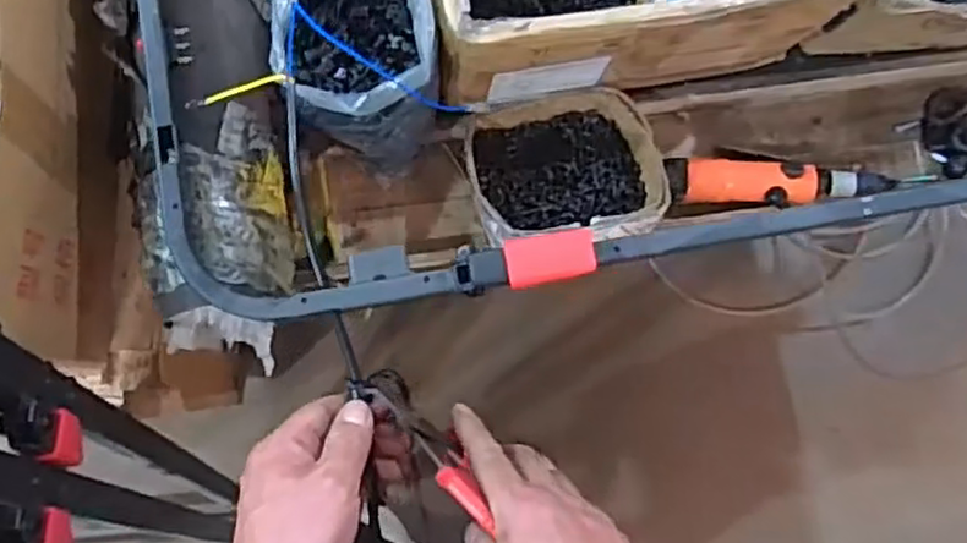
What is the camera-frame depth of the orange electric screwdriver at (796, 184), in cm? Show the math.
Edge pixels: (669, 181), (901, 183)
Real size across the view ≈ 21.7 cm
Size in pixels = √((901 − 669)² + (183 − 181)²) = 232 px
Focal length ≈ 850 px
Distance = focal length × real size ÷ size in pixels = 850 × 21.7 ÷ 232 = 79.5 cm
